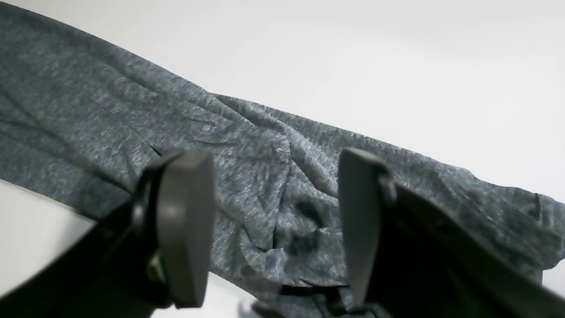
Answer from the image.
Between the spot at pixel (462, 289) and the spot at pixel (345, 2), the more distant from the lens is the spot at pixel (345, 2).
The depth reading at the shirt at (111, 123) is 333 mm.
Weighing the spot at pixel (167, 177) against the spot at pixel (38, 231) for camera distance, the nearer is the spot at pixel (167, 177).
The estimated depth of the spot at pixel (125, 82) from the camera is 350 mm.
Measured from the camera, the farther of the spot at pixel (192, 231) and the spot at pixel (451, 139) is the spot at pixel (451, 139).
